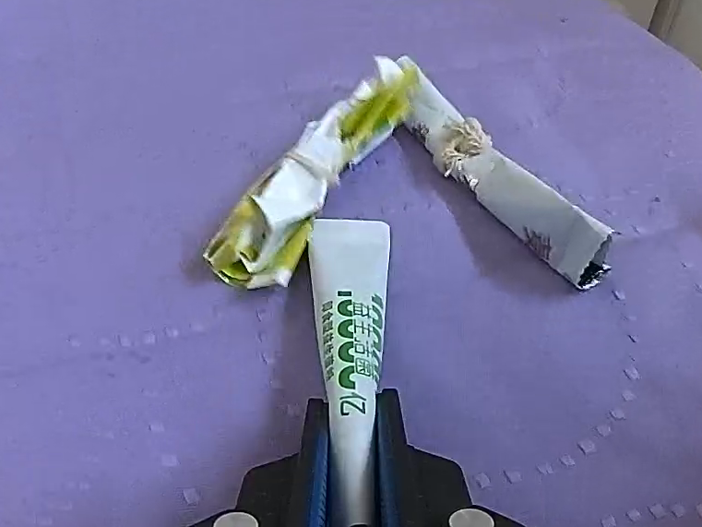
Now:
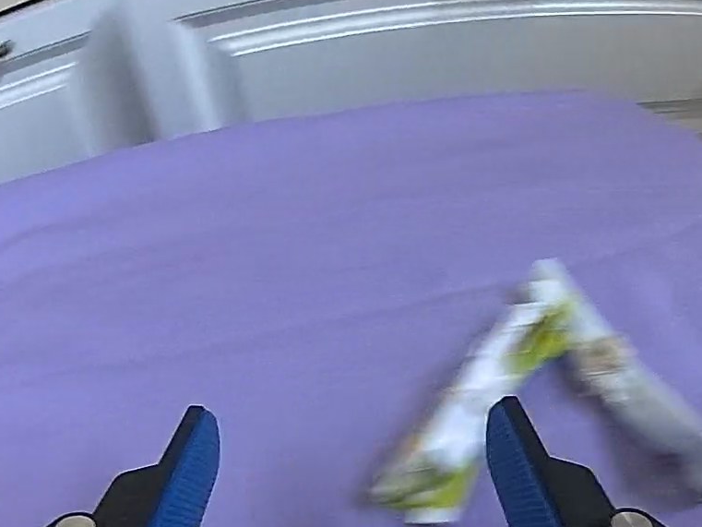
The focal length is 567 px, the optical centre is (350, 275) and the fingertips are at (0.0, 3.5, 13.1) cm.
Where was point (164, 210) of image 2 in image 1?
[27, 34]
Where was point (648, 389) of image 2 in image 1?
[510, 172]
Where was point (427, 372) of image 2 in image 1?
[274, 147]
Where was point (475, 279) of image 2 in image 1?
[336, 78]
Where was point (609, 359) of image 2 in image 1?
[464, 142]
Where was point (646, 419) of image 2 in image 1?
[508, 200]
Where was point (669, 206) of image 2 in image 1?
[543, 33]
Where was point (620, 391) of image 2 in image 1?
[479, 173]
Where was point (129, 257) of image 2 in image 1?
out of view
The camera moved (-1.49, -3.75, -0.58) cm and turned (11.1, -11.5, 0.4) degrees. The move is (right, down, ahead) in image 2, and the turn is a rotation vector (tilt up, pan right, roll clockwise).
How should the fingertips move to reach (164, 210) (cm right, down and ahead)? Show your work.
Same point in image 1: (27, 34)
Lens distortion: too large to triangulate
Depth by eye ≈ 30.0 cm
Right of the camera ≈ -10.2 cm
Down from the camera ≈ -3.6 cm
Offset = (right, down, depth) - fingertips = (-10.2, -3.6, 30.0) - (0.0, 3.5, 13.1) = (-10.2, -7.1, 16.9) cm
If I closed now, would that point be between the fingertips? no
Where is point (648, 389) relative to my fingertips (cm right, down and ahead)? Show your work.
Same point in image 1: (510, 172)
Lens distortion: too large to triangulate
Depth by eye ≈ 15.9 cm
Right of the camera ≈ 9.5 cm
Down from the camera ≈ 3.6 cm
Offset = (right, down, depth) - fingertips = (9.5, 3.6, 15.9) - (0.0, 3.5, 13.1) = (9.5, 0.1, 2.8) cm
If I closed now, would that point be between the fingertips? no
